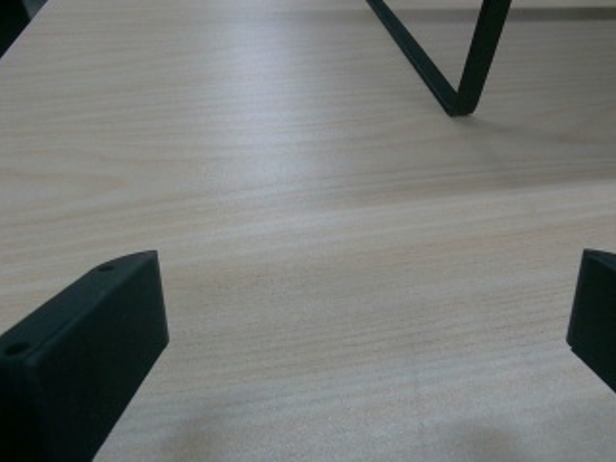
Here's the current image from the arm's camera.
A string stretched from the surface at (x=27, y=220) to the surface at (x=68, y=197) would measure 1.6 cm.
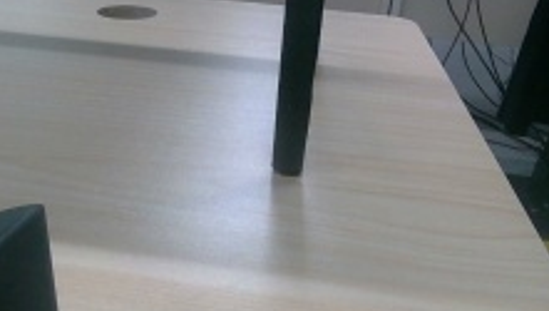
A string stretched from the surface at (x=113, y=160) to the surface at (x=294, y=18) would measure 9.9 cm.
